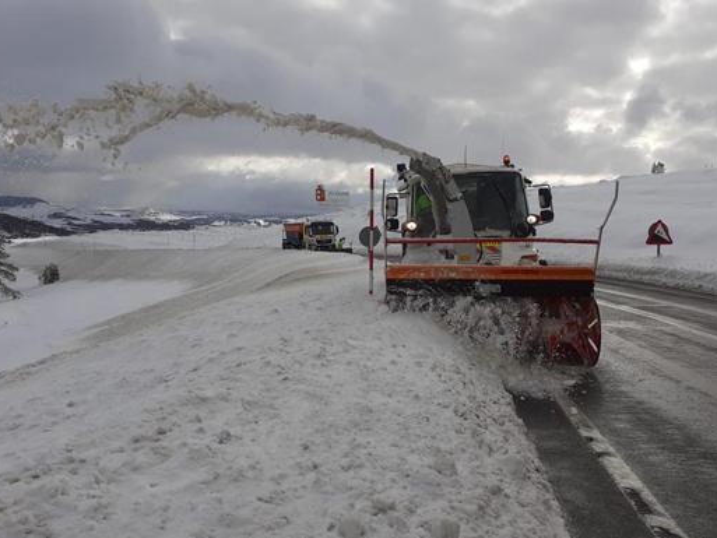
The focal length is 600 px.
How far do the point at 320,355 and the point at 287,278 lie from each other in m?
13.5

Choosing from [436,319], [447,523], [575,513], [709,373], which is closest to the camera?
[447,523]

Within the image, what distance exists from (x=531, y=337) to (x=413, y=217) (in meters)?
3.87

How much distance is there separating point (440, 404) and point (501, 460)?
900mm

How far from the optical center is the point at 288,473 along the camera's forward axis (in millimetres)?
3406

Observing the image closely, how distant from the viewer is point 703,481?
397 cm

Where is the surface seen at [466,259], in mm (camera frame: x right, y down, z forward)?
(1670, -151, 9291)

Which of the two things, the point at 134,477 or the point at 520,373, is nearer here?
the point at 134,477

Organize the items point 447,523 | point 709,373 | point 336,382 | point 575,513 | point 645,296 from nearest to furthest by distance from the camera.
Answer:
point 447,523, point 575,513, point 336,382, point 709,373, point 645,296

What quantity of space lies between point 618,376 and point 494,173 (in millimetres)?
4237

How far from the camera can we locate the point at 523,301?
7788 mm

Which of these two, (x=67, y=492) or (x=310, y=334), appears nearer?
(x=67, y=492)

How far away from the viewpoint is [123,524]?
277 centimetres

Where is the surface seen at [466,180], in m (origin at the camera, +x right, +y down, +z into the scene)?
(1.78, -1.46, 9.92)

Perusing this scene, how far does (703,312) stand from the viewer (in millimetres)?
11934

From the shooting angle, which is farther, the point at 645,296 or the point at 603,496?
the point at 645,296

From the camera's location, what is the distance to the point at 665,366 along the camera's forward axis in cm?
729

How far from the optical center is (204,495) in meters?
3.07

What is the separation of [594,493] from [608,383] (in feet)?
10.1

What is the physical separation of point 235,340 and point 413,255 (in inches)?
148

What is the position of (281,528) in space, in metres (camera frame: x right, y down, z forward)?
(-0.36, 1.22, 2.84)

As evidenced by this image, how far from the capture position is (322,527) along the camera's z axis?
2.89 m

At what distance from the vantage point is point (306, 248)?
42844 millimetres
